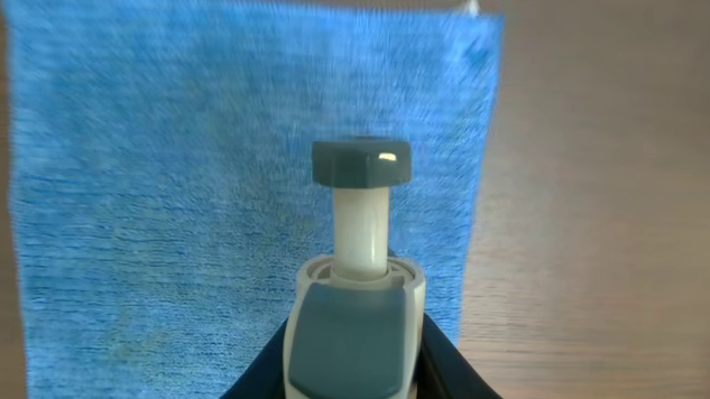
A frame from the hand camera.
Point (448, 360) and point (134, 302) differ in depth, and the closer of them is point (448, 360).
Point (188, 31) is at a depth of 8.3 in.
The estimated depth of point (671, 372) from the camera is 10.0 in.
